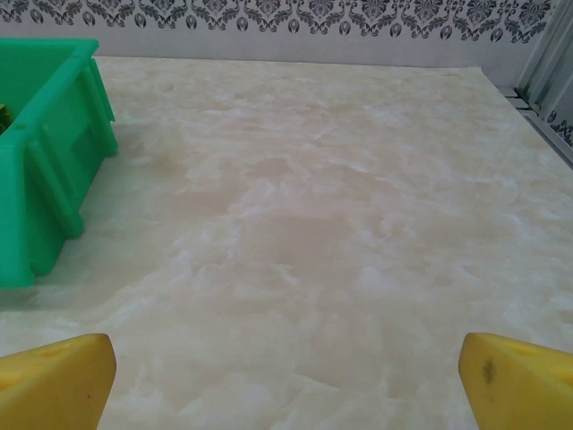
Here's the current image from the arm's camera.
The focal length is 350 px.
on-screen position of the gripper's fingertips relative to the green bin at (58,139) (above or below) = Below
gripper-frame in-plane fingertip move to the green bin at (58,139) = Left: 0.13 m and up: 0.03 m
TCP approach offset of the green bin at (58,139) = 0.13 m
